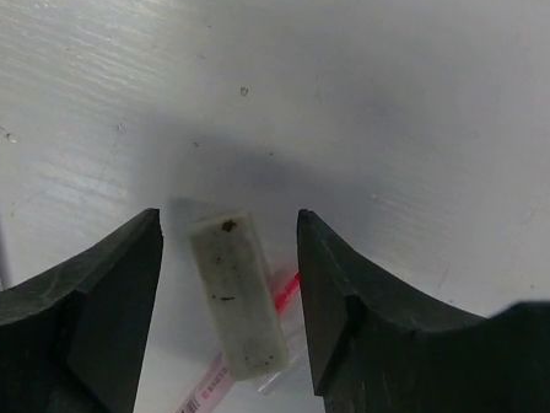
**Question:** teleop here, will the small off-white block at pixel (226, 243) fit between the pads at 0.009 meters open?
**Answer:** no

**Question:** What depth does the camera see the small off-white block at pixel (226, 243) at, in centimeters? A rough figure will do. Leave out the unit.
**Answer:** 16

